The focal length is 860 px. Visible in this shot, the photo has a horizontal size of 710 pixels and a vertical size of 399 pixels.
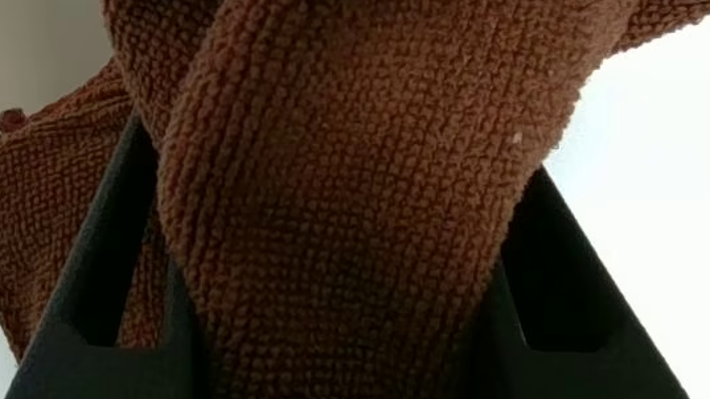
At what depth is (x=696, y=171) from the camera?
0.27m

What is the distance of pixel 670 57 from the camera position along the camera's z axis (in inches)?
10.58

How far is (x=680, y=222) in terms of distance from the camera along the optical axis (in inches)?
10.75

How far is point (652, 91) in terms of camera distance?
27.0 centimetres

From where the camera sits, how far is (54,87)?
10.46 inches

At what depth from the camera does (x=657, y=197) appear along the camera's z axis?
0.894 feet

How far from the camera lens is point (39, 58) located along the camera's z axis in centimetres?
26.6

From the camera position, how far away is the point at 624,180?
27.2 centimetres

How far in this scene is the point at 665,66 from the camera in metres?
0.27
